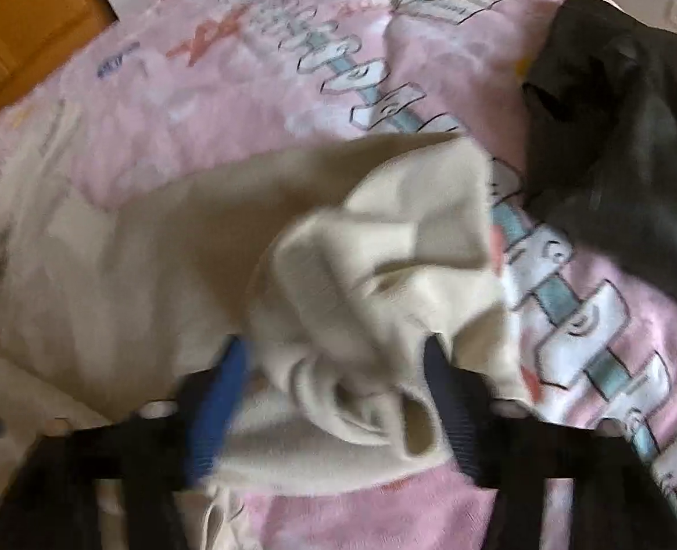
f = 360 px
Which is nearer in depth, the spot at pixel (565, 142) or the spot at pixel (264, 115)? spot at pixel (565, 142)
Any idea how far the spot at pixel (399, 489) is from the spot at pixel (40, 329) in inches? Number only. 14.1
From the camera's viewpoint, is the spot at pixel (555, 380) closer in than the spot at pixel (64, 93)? yes
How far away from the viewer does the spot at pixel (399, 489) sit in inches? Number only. 7.2
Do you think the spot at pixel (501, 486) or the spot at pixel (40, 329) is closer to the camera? spot at pixel (501, 486)
